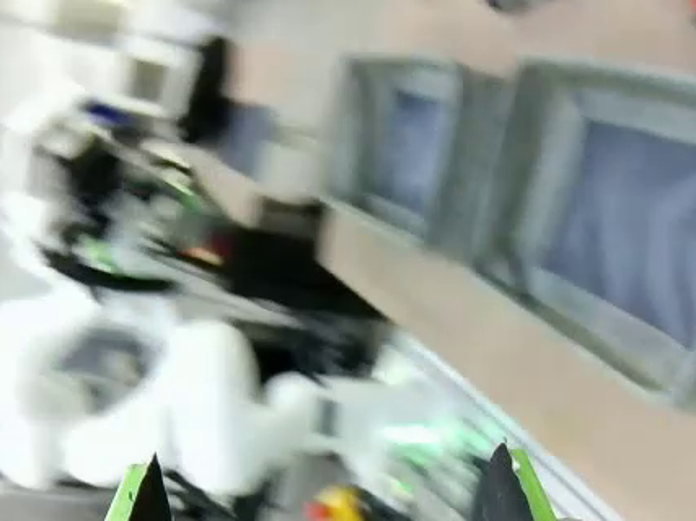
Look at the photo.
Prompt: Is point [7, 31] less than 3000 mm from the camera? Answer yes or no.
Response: No.

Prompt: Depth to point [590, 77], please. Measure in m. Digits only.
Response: 0.49

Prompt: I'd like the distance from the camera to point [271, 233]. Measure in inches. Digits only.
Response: 76

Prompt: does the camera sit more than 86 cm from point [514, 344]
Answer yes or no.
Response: No.

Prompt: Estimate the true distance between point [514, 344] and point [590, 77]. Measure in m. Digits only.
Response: 0.28

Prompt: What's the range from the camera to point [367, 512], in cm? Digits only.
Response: 102

